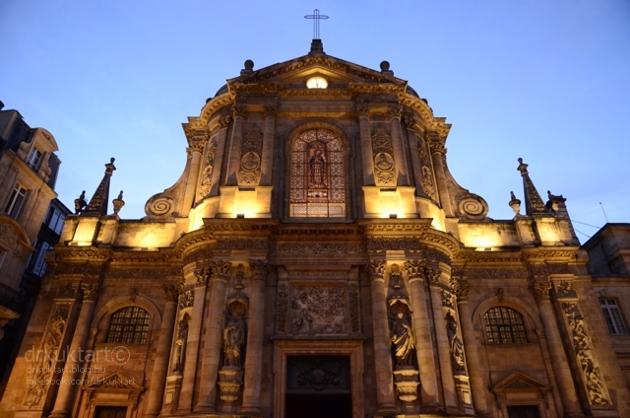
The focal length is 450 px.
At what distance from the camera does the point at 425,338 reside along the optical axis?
17.2 m

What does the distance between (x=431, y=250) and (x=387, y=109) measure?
7889mm

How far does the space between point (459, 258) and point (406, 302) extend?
16.2 ft

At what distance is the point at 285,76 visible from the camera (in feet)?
81.6

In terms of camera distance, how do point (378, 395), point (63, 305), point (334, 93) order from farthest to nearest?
point (334, 93), point (63, 305), point (378, 395)

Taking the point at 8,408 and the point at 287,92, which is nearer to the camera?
the point at 8,408

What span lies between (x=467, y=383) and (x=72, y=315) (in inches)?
670

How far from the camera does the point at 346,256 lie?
63.3 feet

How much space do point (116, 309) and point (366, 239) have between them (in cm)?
1195

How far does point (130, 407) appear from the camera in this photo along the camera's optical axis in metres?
18.6

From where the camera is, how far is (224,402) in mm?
16344

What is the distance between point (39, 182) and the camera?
24016 millimetres

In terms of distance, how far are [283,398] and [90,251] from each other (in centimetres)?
1149

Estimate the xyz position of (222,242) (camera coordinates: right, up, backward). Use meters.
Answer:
(-3.86, -1.38, -19.02)

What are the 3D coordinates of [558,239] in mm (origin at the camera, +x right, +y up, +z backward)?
(11839, -1459, -22016)

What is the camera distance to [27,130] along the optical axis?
2405cm

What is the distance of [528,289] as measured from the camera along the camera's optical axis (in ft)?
69.3

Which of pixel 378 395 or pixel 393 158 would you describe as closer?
pixel 378 395

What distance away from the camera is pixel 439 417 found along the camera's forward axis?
617 inches

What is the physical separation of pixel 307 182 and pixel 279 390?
31.9 feet

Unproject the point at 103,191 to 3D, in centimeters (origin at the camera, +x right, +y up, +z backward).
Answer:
(-1110, 91, -2381)

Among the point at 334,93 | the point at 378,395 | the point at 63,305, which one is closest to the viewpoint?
the point at 378,395

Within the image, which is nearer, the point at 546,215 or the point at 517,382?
the point at 517,382
